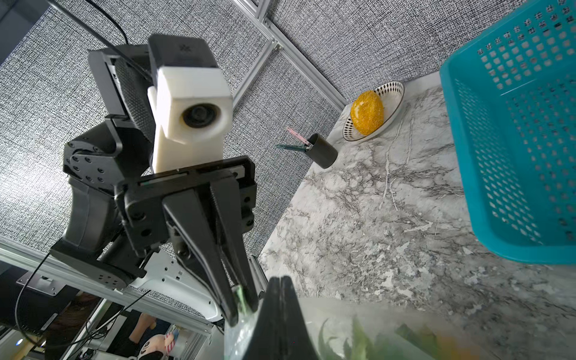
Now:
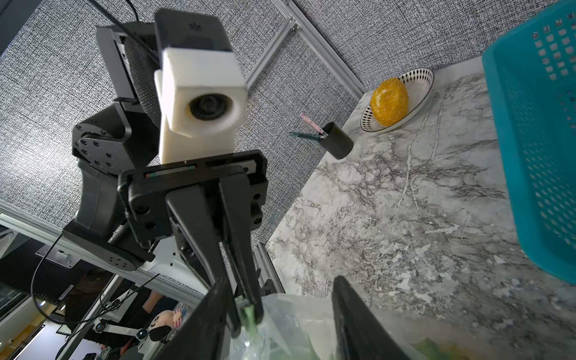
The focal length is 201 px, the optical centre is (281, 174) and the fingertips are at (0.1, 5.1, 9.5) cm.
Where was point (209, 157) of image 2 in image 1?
[200, 164]
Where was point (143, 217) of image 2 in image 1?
[139, 223]
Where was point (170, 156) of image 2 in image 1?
[164, 165]
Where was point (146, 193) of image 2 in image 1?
[142, 199]
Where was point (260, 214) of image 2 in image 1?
[251, 216]
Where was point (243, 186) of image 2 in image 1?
[233, 189]
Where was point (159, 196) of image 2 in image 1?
[155, 200]
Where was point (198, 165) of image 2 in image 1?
[189, 172]
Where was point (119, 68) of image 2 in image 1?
[110, 87]
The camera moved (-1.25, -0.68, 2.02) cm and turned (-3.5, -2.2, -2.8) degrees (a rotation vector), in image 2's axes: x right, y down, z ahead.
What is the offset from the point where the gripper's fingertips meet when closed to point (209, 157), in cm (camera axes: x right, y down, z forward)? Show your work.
In image 1: (200, 164)
Lens distortion: small
Corrected for the turn = (200, 164) rotated by (3.5, 2.2, 2.8) degrees = (209, 148)
Disparity in y = 148 - 157 = -9 px, too small to triangulate
Depth by eye ≈ 15.1 cm
Right of the camera = (x - centre x) · depth / focal length = (209 - 281) · 15.1 / 201 = -5.4 cm
Down from the camera = (y - centre y) · depth / focal length = (157 - 174) · 15.1 / 201 = -1.3 cm
Offset = (right, down, depth) - fingertips = (-5.4, -1.3, 15.1) - (0.1, 5.1, 9.5) = (-5.5, -6.4, 5.6) cm
If I closed now, would that point be between the fingertips? no
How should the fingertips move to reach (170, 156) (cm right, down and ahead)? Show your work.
In image 1: (164, 165)
Lens distortion: small
Corrected for the turn = (164, 165) rotated by (3.5, 2.2, 2.8) degrees = (174, 148)
Disparity in y = 148 - 156 = -8 px, too small to triangulate
Depth by eye ≈ 13.5 cm
Right of the camera = (x - centre x) · depth / focal length = (170 - 281) · 13.5 / 201 = -7.5 cm
Down from the camera = (y - centre y) · depth / focal length = (156 - 174) · 13.5 / 201 = -1.2 cm
Offset = (right, down, depth) - fingertips = (-7.5, -1.2, 13.5) - (0.1, 5.1, 9.5) = (-7.6, -6.3, 4.0) cm
If I closed now, would that point be between the fingertips? no
